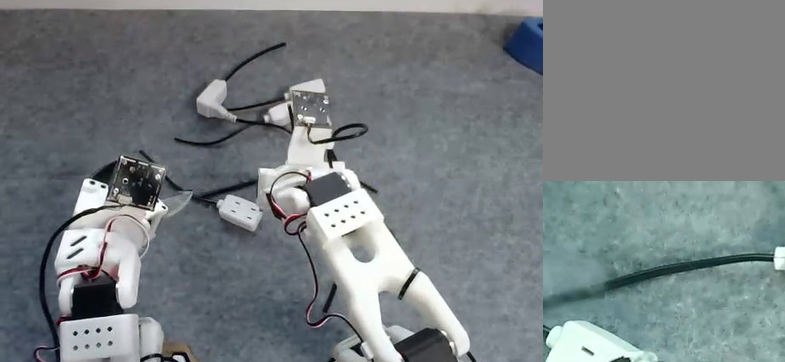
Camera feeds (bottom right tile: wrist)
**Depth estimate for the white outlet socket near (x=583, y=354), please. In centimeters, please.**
Approx. 17.4 centimeters

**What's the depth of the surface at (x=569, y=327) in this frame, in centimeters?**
Approx. 17.8 centimeters

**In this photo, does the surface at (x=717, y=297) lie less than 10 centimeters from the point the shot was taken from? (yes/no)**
No

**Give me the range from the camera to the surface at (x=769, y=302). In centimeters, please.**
Approx. 17.5 centimeters

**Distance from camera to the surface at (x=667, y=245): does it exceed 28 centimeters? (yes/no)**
No

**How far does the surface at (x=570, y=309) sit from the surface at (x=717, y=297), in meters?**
Approx. 0.074 meters

